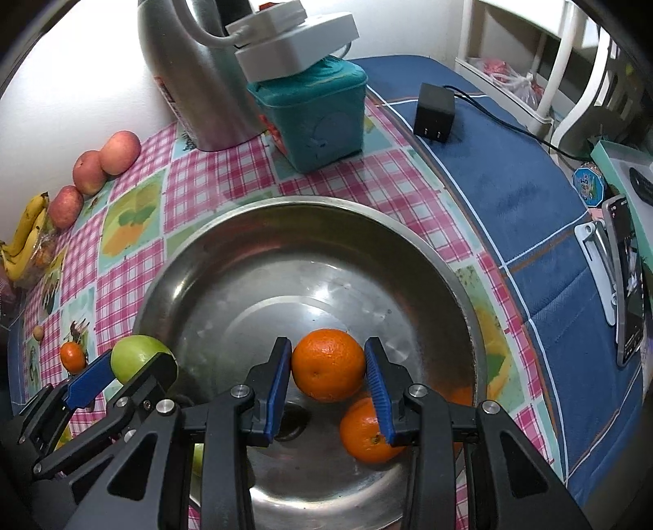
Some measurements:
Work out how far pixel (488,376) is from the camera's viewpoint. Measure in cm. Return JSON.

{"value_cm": 13.5}

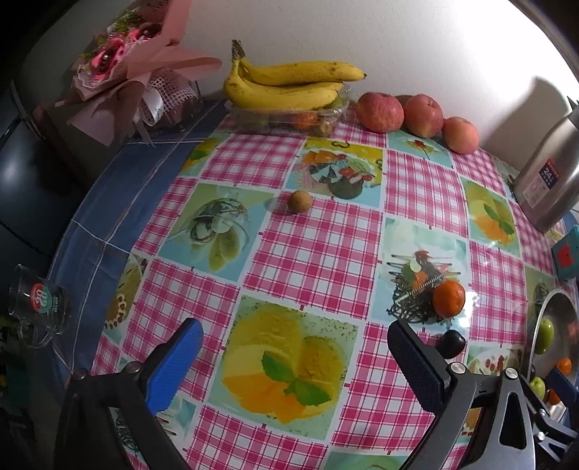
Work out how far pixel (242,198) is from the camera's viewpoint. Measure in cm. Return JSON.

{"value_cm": 26.0}

